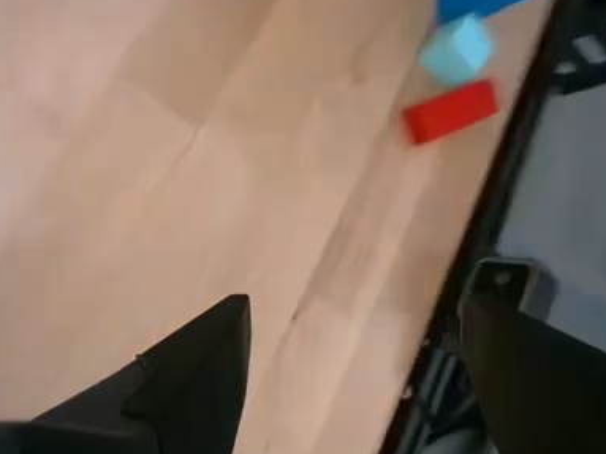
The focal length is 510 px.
Operator: Does the light cyan cube at [458, 51] measure wider than 2cm across?
Robot: Yes.
Operator: The red block at [458, 108] from the light cyan cube at [458, 51], distance? Reply in plain English.
Robot: Straight-line distance, the red block at [458, 108] to the light cyan cube at [458, 51]: 3.7cm.
Operator: Estimate the camera's range to the red block. Use a full sentence.
Robot: The z-distance from the camera to the red block is 35.0cm.
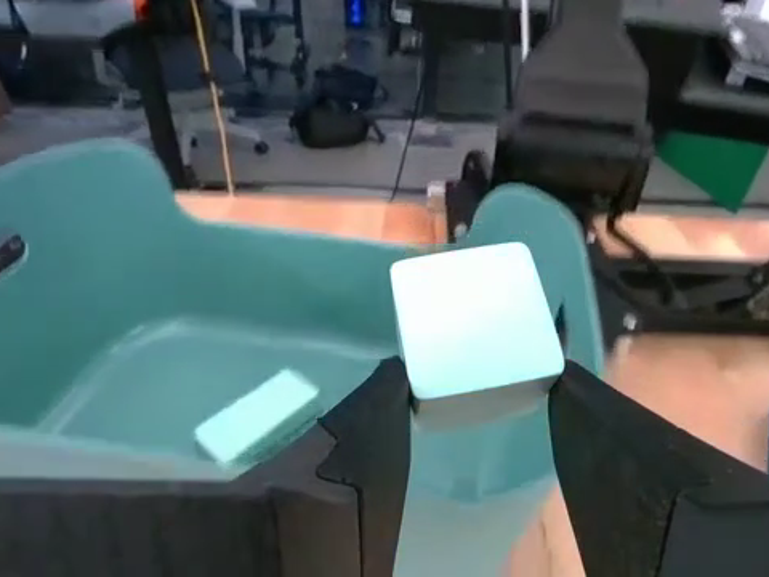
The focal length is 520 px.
Operator: Does the light cyan plastic block at [479, 338] measure wider than 1cm across?
Robot: Yes.
Operator: Estimate the camera's range to the light cyan plastic block at [479, 338]. Use a full sentence.
Robot: The z-distance from the camera to the light cyan plastic block at [479, 338] is 10.1cm.
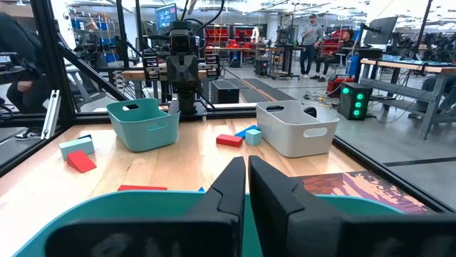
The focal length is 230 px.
Operator: Estimate the camera's range to the red block at [80, 161]. Use a full sentence.
Robot: The z-distance from the camera to the red block at [80, 161] is 46.7cm.
